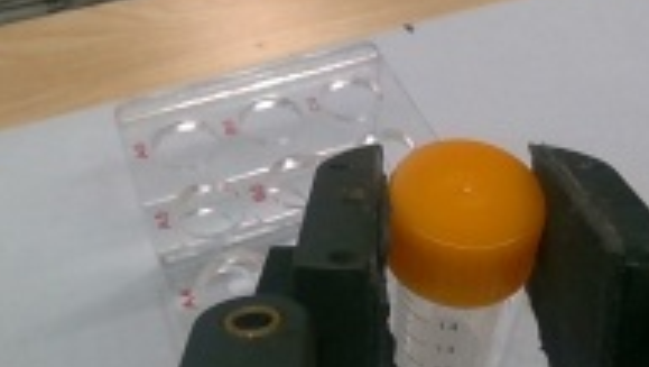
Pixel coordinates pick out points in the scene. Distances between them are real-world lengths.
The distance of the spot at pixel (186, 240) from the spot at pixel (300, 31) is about 8.7 inches.
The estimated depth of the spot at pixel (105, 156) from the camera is 11.6 inches.
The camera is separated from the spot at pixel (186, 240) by 7.0 inches.
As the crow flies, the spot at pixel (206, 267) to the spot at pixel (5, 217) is 5.3 inches.
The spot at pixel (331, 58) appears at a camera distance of 8.6 inches.
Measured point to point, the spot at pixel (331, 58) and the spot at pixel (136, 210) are 4.1 inches apart.
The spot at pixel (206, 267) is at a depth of 6.8 inches.
